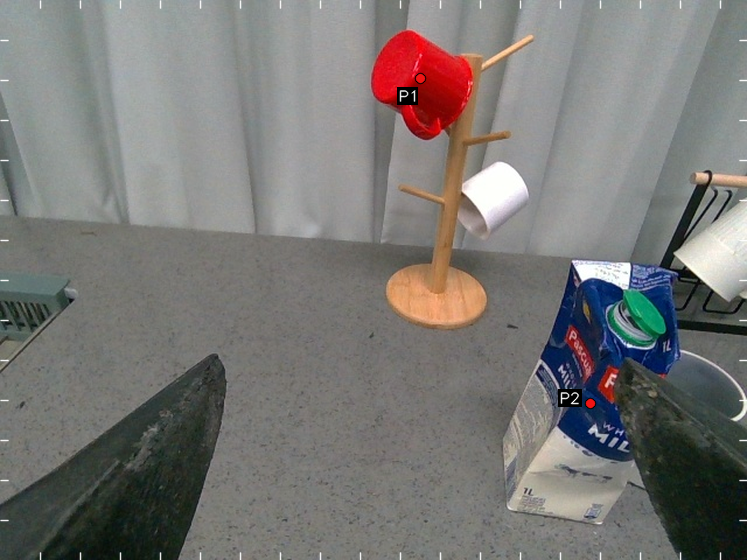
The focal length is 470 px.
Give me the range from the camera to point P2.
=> 281 millimetres
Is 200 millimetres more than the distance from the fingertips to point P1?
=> no
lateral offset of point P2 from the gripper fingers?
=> 121 millimetres right
